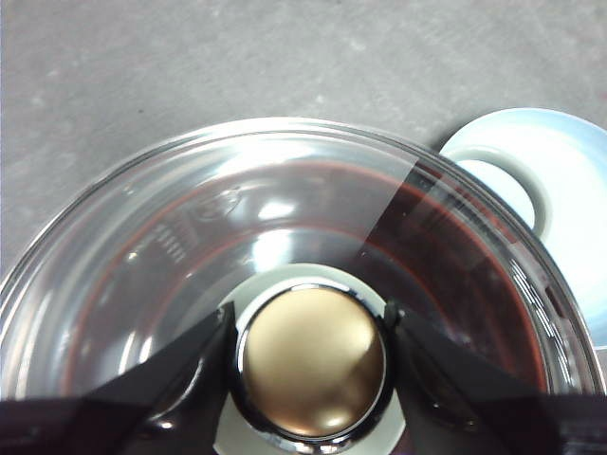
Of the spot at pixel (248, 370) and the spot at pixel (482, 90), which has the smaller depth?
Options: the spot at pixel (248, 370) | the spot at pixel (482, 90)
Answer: the spot at pixel (248, 370)
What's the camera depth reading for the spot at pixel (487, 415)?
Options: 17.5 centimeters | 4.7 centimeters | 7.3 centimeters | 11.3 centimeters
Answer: 7.3 centimeters
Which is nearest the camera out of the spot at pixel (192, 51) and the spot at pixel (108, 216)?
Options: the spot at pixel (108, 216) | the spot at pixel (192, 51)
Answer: the spot at pixel (108, 216)
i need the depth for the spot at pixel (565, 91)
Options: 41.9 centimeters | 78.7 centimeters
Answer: 41.9 centimeters
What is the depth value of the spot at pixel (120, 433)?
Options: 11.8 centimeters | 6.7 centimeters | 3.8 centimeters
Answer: 6.7 centimeters
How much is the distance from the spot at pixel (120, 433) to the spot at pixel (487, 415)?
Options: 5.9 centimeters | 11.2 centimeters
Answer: 5.9 centimeters
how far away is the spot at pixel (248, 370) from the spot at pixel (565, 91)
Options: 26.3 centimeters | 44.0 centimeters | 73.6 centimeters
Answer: 44.0 centimeters
